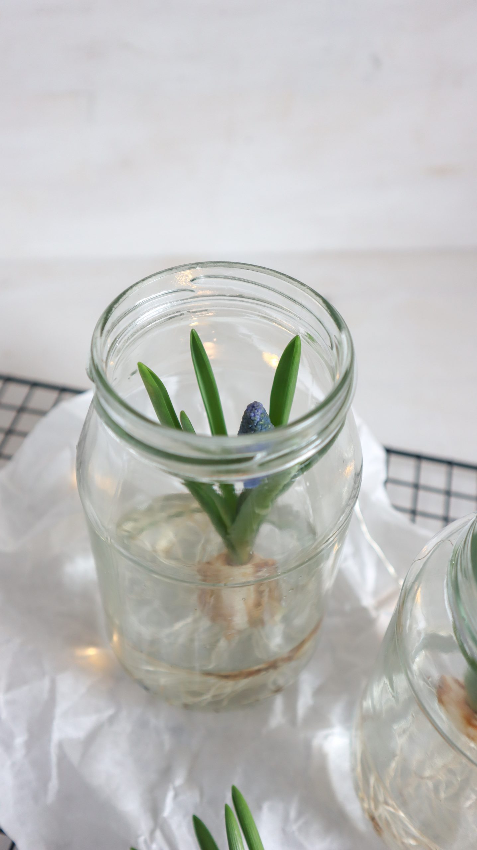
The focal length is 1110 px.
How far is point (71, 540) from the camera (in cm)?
40.9
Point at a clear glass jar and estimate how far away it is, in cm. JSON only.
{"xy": [155, 473], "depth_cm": 33.7}
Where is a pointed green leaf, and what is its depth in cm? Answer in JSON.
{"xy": [207, 385], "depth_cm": 32.1}
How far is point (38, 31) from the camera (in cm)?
45.5
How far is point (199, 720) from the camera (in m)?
0.370
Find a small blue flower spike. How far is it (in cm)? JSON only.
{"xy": [254, 426], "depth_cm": 30.4}
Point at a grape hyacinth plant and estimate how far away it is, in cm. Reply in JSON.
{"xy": [253, 421], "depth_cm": 30.4}
